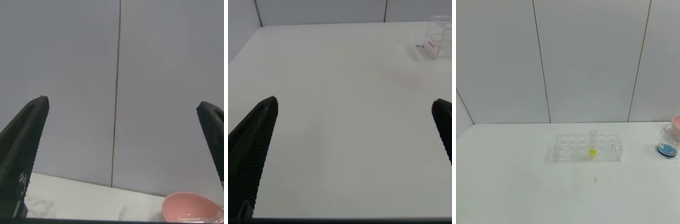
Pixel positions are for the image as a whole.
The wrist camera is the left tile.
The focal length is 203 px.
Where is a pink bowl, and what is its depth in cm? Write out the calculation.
Position in the image: (192, 210)
Endpoints: (162, 206), (221, 208)
Size in the image = √((221 - 162)² + (208 - 206)²) = 59 px
Physical size ≈ 13.8 cm
Depth = focal length × physical size / size in the image = 203 × 13.8 / 59 = 47.5 cm
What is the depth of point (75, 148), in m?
0.625
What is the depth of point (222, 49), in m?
0.448
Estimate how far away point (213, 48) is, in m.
0.452
